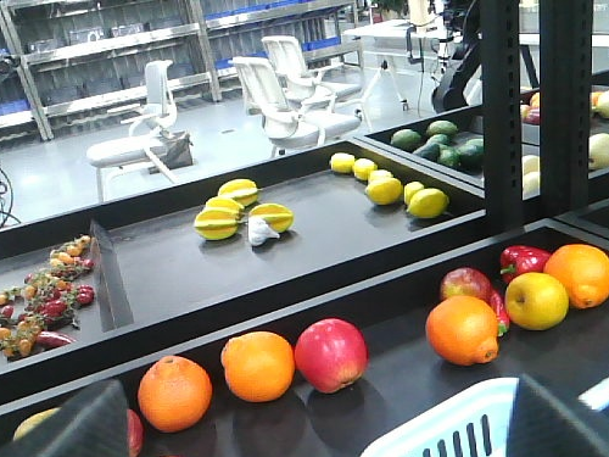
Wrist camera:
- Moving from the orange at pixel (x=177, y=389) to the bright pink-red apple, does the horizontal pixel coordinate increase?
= yes
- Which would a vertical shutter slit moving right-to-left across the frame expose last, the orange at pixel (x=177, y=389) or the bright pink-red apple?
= the orange
